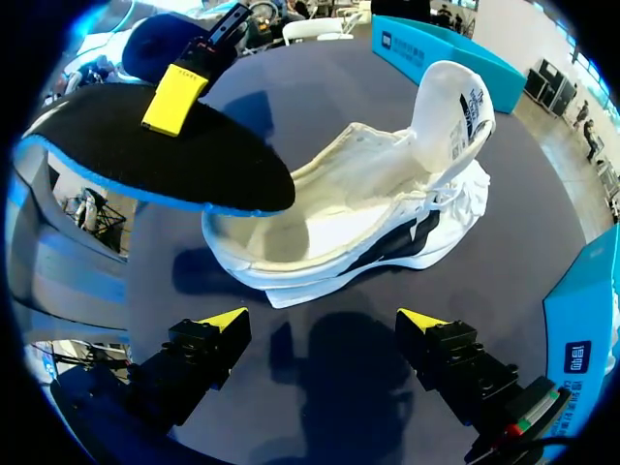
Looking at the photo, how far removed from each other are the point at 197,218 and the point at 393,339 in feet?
0.940

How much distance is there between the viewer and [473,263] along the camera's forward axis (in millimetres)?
192

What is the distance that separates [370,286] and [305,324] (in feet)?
0.246

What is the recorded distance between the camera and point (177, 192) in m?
0.063

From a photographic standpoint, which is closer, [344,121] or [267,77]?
[344,121]

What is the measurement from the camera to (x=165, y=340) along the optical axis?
0.186 m

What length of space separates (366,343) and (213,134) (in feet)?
0.670

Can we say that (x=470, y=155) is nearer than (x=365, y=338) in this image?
Yes

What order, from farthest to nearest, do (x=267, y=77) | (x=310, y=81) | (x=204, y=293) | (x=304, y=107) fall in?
(x=267, y=77) > (x=310, y=81) > (x=304, y=107) > (x=204, y=293)

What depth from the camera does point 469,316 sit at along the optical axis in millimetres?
171

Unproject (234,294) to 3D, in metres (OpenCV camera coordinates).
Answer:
(-0.098, 0.063, 0.204)

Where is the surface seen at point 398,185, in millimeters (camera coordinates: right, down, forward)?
(69, -49, 175)

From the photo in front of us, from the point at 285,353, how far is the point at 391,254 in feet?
0.460

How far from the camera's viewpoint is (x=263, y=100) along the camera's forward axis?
1.112 feet

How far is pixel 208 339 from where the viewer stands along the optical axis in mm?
66

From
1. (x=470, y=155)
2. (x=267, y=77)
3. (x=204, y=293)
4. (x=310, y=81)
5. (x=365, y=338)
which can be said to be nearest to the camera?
(x=470, y=155)

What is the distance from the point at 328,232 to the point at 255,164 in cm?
11.5

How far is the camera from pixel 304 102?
31.9 cm

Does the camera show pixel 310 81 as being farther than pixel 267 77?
No

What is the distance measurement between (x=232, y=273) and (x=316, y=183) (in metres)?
0.093

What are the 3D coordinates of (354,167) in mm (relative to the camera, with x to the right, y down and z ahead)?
(24, -55, 150)

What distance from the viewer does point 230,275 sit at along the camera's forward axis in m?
0.213

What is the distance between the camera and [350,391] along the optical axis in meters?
0.159
